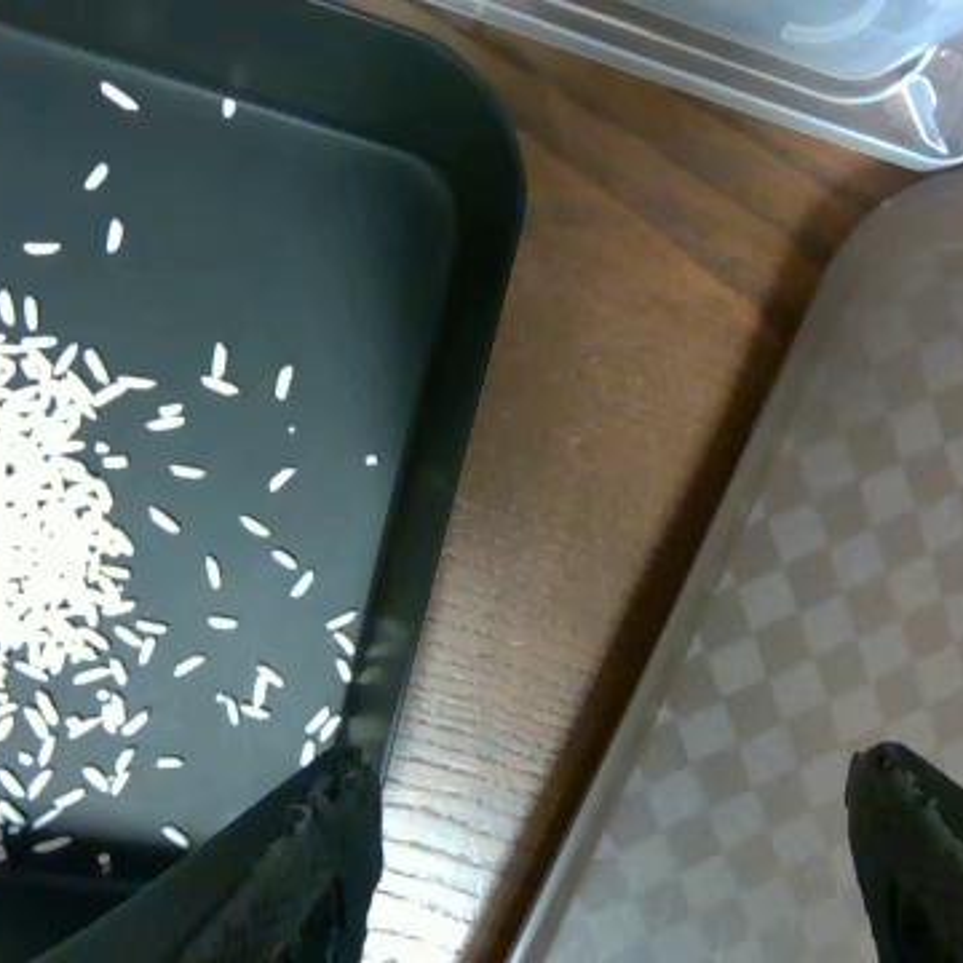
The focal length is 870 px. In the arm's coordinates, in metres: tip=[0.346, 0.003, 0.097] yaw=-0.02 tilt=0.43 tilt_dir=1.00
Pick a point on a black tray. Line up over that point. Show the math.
Black tray: at (319, 212)
Going straight down, the gripper lands at: (494, 587)
Offset right in the picture ≈ -0.037 m
Offset up in the picture ≈ 0.080 m
Picture right, in the arm's axes = (cos(yaw), sin(yaw)) = (cos(-0.02), sin(-0.02)) = (1.000, -0.020)
Picture up, in the arm's axes = (-sin(yaw), cos(yaw)) = (0.020, 1.000)
Move = offset right · picture right + offset up · picture up = -0.037 · (1.000, -0.020) + 0.080 · (0.020, 1.000) = (-0.035, 0.081) m
Target = tip + move = (0.346, 0.003) + (-0.035, 0.081) = (0.311, 0.084) m
Distance to move = √((-0.035)² + 0.081²) = 0.088 m
Lined up before the move (within 0.02 m)? 0.088 ≥ 0.02, so no
